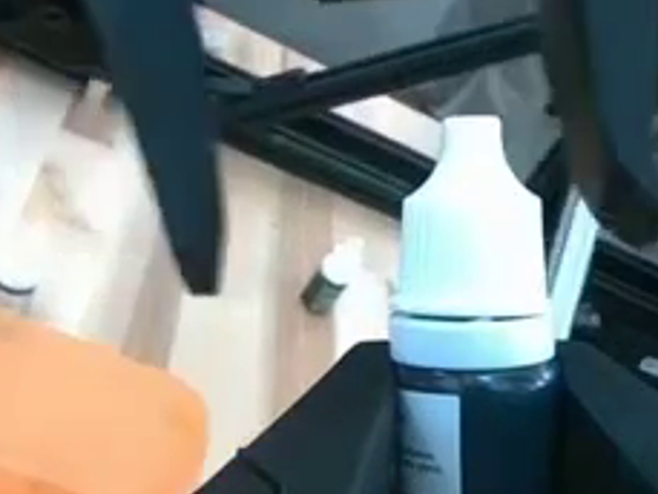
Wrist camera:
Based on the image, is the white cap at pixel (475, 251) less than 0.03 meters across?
yes
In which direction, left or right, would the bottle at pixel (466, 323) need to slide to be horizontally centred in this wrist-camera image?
left
